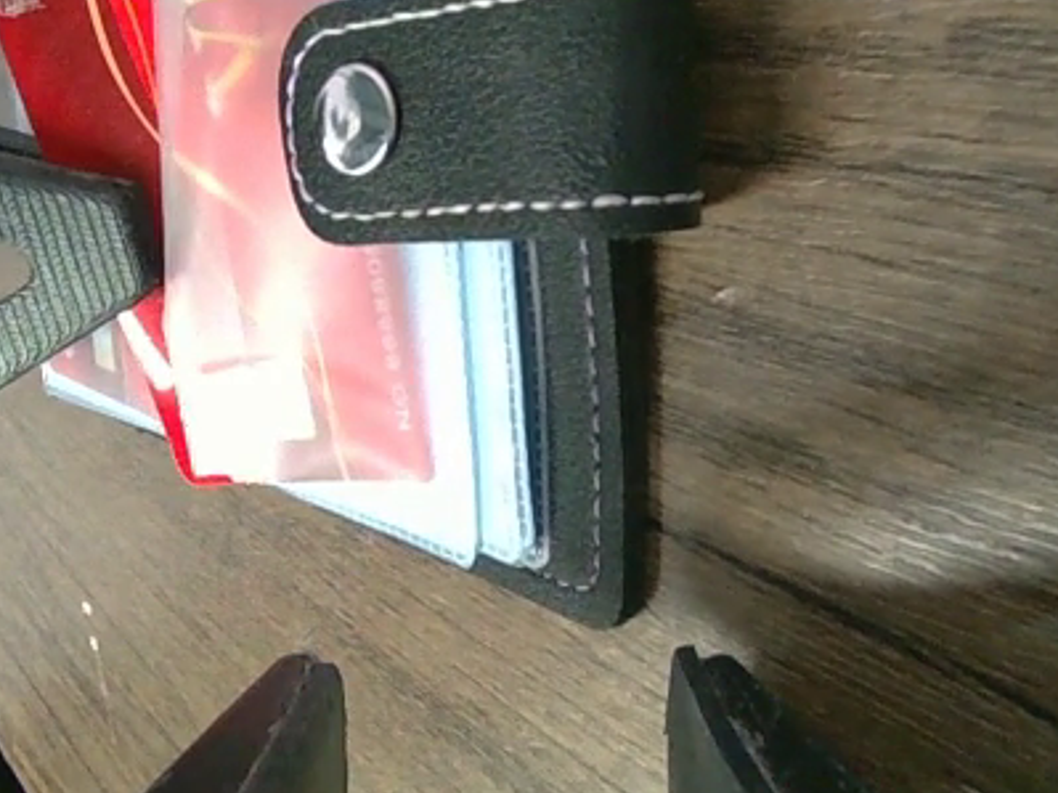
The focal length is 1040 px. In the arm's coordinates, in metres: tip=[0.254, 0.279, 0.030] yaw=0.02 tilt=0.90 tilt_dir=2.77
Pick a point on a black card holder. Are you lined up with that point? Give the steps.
Black card holder: pixel (507, 102)
Where the gripper would land if lowered vertically: (641, 658)
Gap right in the picture: about 0.005 m, ignoring height (the point only appears left of the landing spot because of the viewpoint)
Gap up in the picture: about 0.054 m
Picture right, in the arm's axes = (cos(yaw), sin(yaw)) = (cos(0.02), sin(0.02)) = (1.000, 0.020)
Picture up, in the arm's axes = (-sin(yaw), cos(yaw)) = (-0.020, 1.000)
Move = gap right * picture right + gap up * picture up = 0.005 * (1.000, 0.020) + 0.054 * (-0.020, 1.000) = (0.004, 0.054) m
Goal = tip + move = (0.254, 0.279) + (0.004, 0.054) = (0.258, 0.333) m
Length of the move = sqrt(0.004^2 + 0.054^2) = 0.054 m
Lined up (within 0.02 m)? 0.054 >= 0.02, so no
